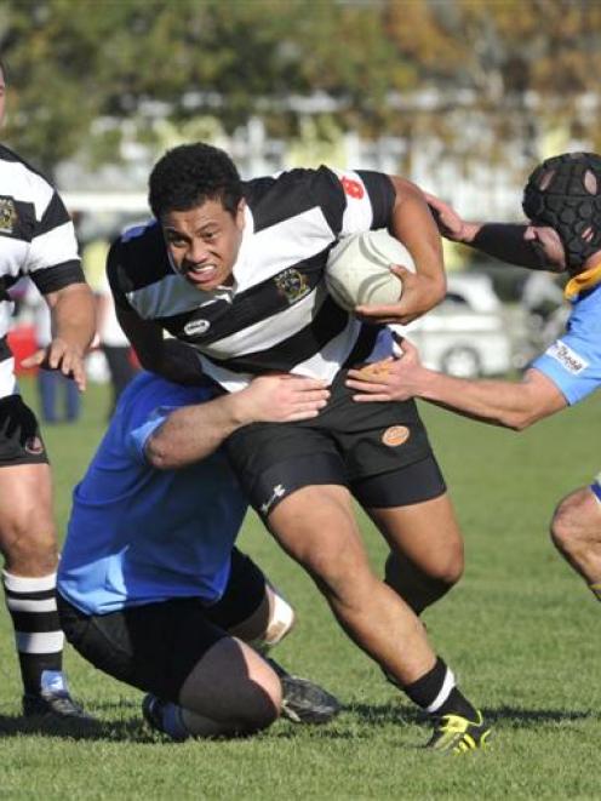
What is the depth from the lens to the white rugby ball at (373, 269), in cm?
1318.0
